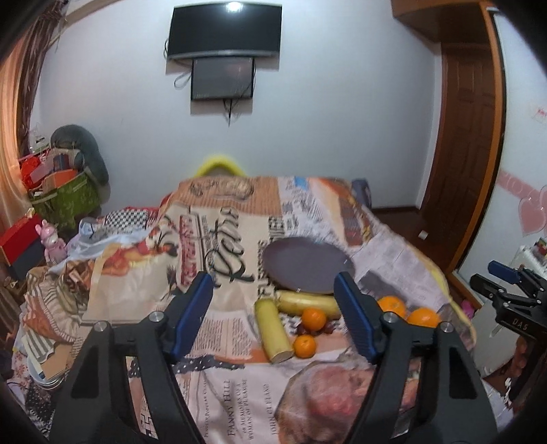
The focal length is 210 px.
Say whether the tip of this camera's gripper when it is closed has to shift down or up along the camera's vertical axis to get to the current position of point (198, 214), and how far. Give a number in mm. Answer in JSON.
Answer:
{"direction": "up", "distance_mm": 50}

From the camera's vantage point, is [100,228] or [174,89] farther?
[174,89]

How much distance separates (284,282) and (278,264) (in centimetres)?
6.9

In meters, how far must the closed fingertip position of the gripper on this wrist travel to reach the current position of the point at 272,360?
0.177

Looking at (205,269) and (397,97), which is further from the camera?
(397,97)

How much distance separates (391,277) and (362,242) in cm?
13.7

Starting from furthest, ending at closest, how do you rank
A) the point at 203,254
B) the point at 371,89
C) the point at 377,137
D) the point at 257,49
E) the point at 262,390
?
the point at 377,137 > the point at 371,89 > the point at 257,49 > the point at 203,254 > the point at 262,390

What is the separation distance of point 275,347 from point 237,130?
135.2 cm

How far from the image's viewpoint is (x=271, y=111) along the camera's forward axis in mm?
1300

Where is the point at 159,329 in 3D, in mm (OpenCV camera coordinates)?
(-44, 42, 64)

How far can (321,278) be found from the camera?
0.393 meters

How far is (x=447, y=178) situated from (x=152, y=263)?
7.750 ft

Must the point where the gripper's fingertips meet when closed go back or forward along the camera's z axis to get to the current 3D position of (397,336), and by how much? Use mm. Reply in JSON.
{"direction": "back", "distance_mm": 71}

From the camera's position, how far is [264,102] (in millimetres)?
1260

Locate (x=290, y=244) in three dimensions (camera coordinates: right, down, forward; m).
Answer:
(0.036, 0.055, 0.483)

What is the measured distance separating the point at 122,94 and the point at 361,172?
1996 millimetres

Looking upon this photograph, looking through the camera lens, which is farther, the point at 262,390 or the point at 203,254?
the point at 203,254

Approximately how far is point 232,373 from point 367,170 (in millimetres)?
1840

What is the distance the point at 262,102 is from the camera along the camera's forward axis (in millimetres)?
1258

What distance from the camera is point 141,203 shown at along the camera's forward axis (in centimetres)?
137.7

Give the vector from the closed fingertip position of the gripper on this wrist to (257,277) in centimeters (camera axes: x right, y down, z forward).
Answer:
(-3.2, 7.5, 25.9)

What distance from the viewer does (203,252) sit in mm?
447

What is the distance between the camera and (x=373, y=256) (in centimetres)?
46.1

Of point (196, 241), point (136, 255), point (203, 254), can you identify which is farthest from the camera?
point (196, 241)

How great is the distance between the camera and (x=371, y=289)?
374 millimetres

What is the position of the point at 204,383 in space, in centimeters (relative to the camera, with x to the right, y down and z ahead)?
(-8.5, 19.8, 18.7)

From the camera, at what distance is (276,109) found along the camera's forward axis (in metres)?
1.299
